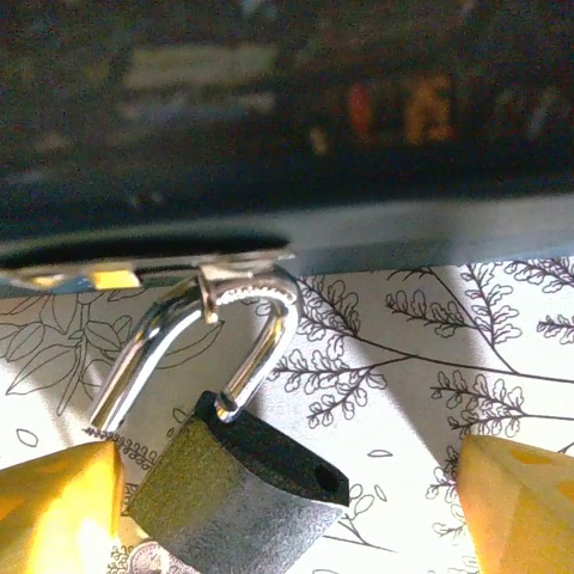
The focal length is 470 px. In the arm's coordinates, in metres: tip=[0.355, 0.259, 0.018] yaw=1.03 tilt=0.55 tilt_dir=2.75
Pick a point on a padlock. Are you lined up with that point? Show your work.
Padlock: pixel (236, 499)
Going straight down, the gripper lands at: (291, 464)
Error right in the picture: about -0.008 m
Error up in the picture: about -0.001 m
Picture right, in the arm's axes = (cos(yaw), sin(yaw)) = (cos(1.03), sin(1.03)) = (0.515, 0.857)
Picture up, in the arm's axes = (-sin(yaw), cos(yaw)) = (-0.857, 0.515)
Move = error right * picture right + error up * picture up = -0.008 * (0.515, 0.857) + (-0.001) * (-0.857, 0.515) = (-0.003, -0.007) m
New position = tip + move = (0.355, 0.259) + (-0.003, -0.007) = (0.352, 0.252) m
Distance to move = sqrt((-0.003)^2 + (-0.007)^2) = 0.008 m
Lined up (within 0.02 m)? 0.008 < 0.02, so yes
